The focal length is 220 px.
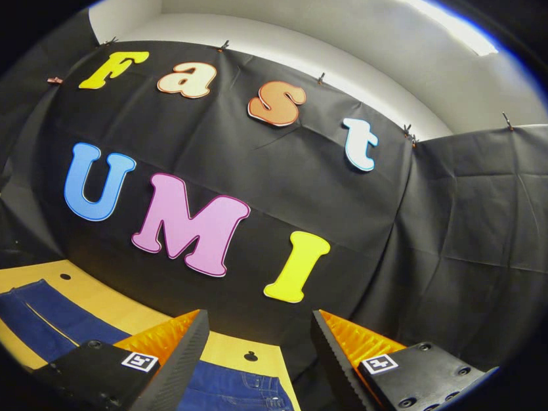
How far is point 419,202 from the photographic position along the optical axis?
31.15 inches

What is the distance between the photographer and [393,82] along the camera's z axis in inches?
47.73

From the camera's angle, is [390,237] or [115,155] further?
[390,237]

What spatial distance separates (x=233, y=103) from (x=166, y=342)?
0.859 metres

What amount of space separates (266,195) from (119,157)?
56.8 cm

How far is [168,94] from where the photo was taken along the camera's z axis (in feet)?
2.183

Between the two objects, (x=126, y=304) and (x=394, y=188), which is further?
(x=394, y=188)

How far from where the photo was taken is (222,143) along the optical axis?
2.272ft

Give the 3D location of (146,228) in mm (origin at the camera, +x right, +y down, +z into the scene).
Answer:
(-433, 85, 615)

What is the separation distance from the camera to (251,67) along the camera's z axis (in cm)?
80.7

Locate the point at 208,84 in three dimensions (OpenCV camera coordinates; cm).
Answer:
(-26.9, -60.1, 73.7)

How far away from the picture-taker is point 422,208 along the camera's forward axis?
2.506 feet

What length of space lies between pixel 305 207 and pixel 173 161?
499mm

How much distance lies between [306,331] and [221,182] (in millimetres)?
751

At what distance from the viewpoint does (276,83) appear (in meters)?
0.804

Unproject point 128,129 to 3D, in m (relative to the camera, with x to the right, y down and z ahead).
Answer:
(-0.536, -0.338, 0.606)

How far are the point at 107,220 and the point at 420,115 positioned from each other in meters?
2.045

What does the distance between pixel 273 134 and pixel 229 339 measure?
3.068 ft

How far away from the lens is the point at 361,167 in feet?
2.660

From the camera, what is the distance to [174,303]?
64.3 centimetres
